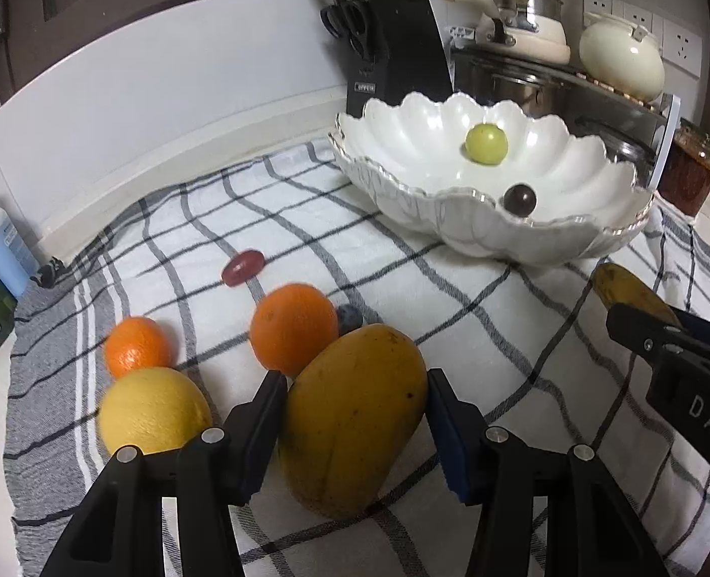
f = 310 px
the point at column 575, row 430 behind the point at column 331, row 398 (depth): 24 mm.
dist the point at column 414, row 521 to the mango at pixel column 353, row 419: 67 mm.
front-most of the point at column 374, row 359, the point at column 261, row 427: The point at column 261, row 427.
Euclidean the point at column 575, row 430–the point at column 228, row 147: 474 mm.
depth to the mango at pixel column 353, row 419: 92 mm.
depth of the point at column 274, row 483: 121 mm.
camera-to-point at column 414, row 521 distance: 105 mm.
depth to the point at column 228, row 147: 376 mm.
